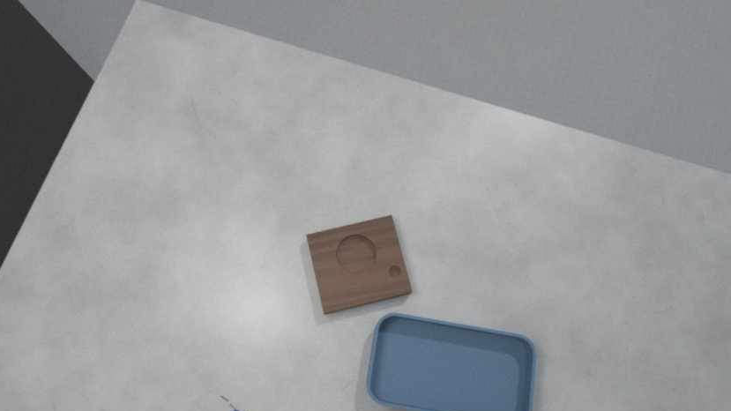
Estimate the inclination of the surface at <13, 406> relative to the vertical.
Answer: 90 degrees
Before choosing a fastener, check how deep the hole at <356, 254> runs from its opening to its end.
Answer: 0.005 m
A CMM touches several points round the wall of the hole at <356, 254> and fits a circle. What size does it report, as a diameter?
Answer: 0.036 m
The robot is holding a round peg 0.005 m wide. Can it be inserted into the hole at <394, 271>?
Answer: yes
